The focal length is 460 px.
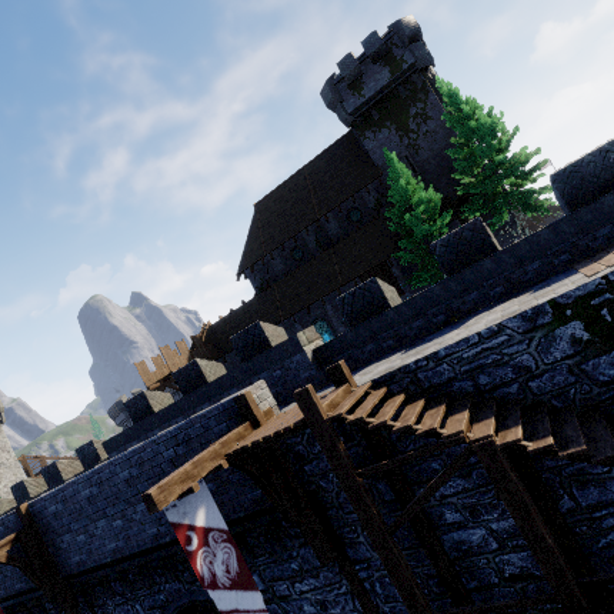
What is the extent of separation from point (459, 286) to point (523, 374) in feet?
12.9

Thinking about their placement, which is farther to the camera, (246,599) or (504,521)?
(504,521)

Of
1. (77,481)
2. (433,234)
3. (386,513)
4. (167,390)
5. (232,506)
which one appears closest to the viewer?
(386,513)

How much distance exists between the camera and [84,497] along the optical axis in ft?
42.1

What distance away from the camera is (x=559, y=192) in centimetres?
1093

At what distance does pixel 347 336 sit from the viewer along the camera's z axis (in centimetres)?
1313

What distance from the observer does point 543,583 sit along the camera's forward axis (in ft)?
28.1

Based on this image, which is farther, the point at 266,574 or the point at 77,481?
the point at 77,481

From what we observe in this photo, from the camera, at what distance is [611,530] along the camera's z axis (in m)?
8.00

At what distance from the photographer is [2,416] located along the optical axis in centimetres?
5375

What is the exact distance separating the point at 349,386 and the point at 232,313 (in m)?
33.3

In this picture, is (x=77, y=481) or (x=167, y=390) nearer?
(x=77, y=481)

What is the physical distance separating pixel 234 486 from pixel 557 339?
742 centimetres

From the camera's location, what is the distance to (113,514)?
40.8 feet

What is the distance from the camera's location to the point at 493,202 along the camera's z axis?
93.1ft

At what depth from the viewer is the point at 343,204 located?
124ft

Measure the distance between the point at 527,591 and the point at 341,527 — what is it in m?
3.66

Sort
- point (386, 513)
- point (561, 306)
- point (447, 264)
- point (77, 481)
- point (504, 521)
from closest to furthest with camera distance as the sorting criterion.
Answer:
point (561, 306) < point (504, 521) < point (386, 513) < point (447, 264) < point (77, 481)

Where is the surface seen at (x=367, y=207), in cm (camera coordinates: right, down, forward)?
(470, -785, 3697)

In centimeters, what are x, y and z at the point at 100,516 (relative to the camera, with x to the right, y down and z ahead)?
(-599, 606, 1268)

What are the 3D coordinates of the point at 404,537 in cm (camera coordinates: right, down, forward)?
(201, 481, 952)

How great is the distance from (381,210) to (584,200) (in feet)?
85.7

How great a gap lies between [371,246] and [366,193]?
4845mm
